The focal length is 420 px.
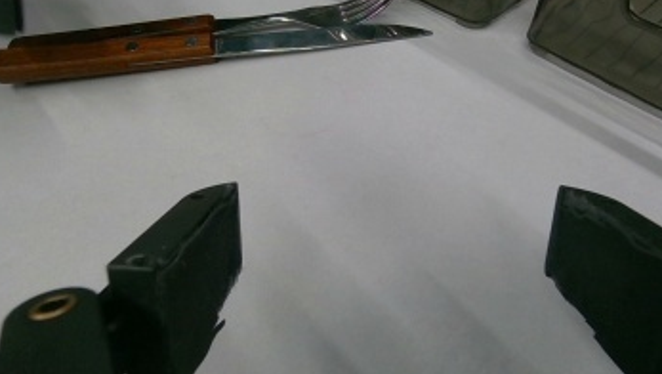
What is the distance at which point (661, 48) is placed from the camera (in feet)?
0.482

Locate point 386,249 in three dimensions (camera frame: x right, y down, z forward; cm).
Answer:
(1.8, 2.0, 13.6)

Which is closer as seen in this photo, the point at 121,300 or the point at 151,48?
the point at 121,300

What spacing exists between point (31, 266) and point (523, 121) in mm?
188

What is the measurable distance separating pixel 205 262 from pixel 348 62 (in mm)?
143

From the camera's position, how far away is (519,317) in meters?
0.119

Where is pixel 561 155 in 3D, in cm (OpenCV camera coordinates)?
(8.9, -1.2, 15.4)

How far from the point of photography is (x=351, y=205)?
0.147 metres

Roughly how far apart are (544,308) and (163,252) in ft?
0.354

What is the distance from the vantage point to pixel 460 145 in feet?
0.525

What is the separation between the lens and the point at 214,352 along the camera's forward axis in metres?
0.121

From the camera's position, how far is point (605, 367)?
11.0cm

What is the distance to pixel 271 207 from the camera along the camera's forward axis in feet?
0.490

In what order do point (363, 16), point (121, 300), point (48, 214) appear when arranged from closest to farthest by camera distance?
1. point (121, 300)
2. point (48, 214)
3. point (363, 16)

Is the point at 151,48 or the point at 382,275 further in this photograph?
the point at 151,48

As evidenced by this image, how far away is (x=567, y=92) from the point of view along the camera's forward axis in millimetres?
174

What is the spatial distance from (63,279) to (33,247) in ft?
0.066

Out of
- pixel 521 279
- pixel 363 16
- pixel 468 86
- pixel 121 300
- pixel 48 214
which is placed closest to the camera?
pixel 121 300

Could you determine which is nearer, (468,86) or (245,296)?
(245,296)

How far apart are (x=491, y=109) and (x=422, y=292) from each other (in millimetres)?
88

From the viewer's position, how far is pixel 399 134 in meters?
0.166

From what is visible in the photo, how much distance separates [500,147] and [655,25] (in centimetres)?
7.1

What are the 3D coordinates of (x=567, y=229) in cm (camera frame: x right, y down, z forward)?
(5.1, 0.9, 8.6)
